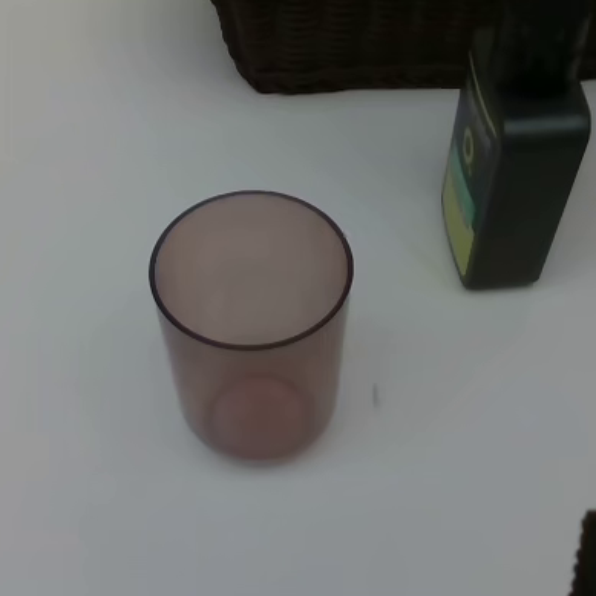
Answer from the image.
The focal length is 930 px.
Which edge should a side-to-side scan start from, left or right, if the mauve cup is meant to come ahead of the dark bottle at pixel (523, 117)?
Left
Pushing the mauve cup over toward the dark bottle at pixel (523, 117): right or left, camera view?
Right
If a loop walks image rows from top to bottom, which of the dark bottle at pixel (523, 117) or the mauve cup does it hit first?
The dark bottle
